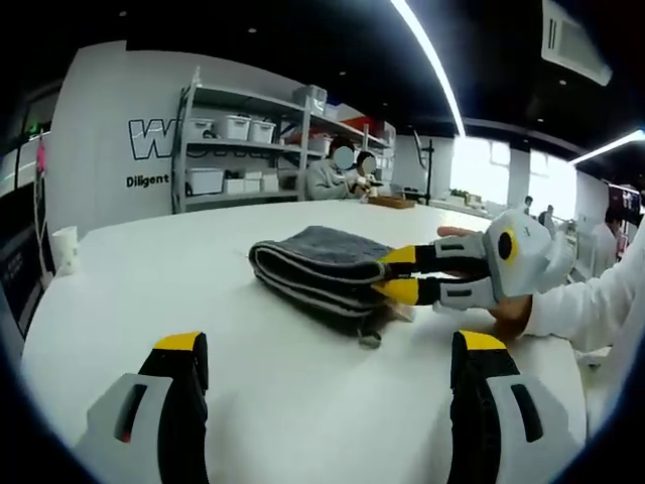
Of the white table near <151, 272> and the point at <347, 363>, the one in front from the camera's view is the point at <347, 363>.
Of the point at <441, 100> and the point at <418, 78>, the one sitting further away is the point at <441, 100>.
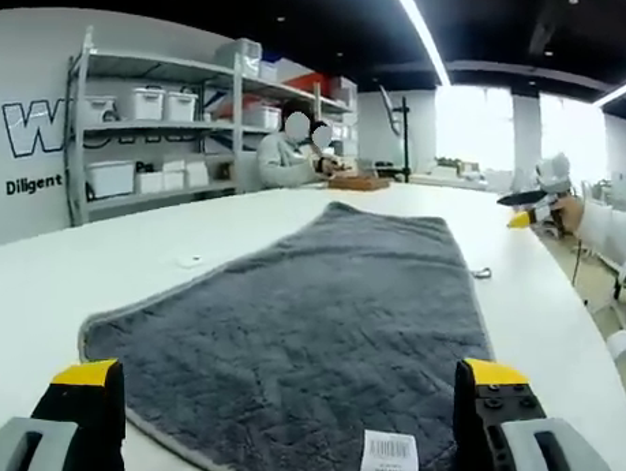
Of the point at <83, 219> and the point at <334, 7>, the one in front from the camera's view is the point at <83, 219>.
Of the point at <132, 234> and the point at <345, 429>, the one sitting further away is the point at <132, 234>.
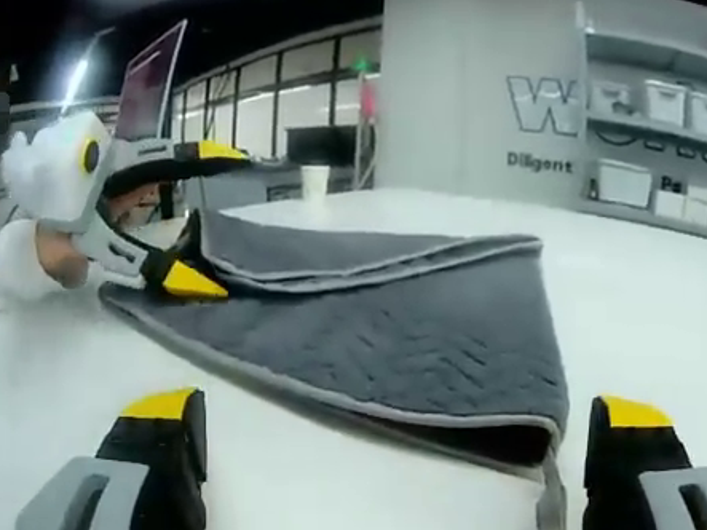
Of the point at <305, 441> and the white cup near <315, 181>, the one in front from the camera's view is the point at <305, 441>.
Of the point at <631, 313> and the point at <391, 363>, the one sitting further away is the point at <631, 313>.
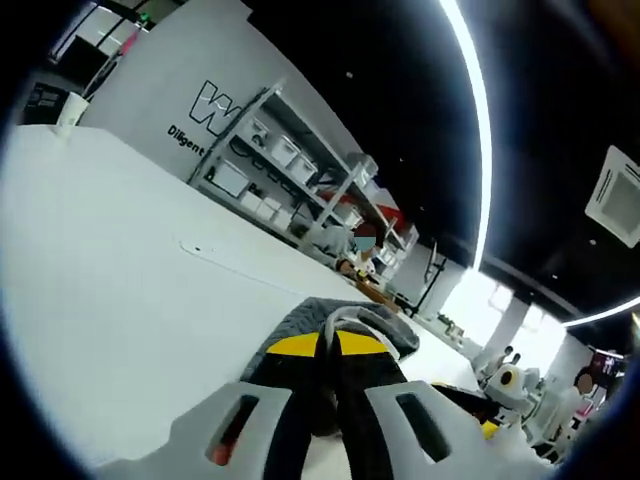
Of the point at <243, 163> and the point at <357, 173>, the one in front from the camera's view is the point at <243, 163>.
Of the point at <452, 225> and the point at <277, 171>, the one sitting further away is the point at <452, 225>.
